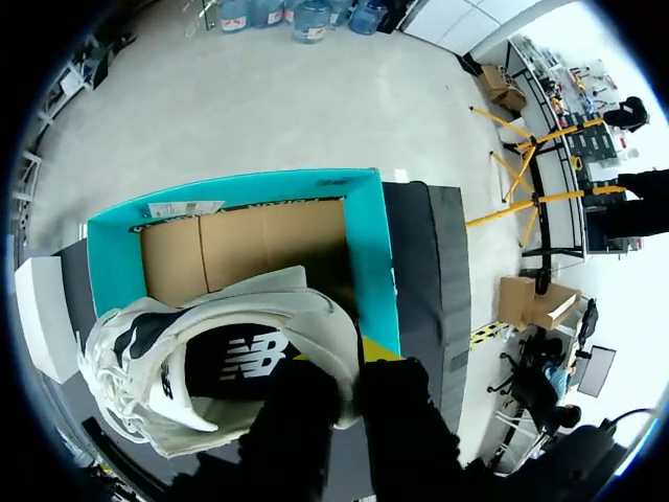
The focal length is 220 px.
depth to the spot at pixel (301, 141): 110.3 centimetres
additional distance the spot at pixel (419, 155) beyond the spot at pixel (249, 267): 99.6 centimetres
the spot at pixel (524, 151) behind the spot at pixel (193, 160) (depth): 63.7 centimetres
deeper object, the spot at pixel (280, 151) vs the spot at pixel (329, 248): the spot at pixel (280, 151)
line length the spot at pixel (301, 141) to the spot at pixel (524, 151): 219.8 centimetres
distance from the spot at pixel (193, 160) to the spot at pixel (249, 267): 108.5 centimetres
